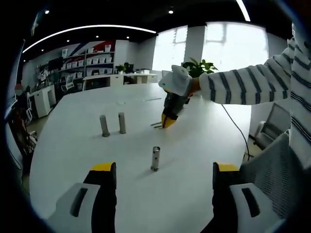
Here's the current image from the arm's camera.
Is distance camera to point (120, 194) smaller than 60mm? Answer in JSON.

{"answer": false}

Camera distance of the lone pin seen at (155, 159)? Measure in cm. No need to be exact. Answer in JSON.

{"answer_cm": 19}

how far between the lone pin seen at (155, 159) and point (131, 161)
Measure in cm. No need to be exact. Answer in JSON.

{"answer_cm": 7}

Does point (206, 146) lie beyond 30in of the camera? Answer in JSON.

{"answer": false}

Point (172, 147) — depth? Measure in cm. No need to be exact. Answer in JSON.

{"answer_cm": 28}

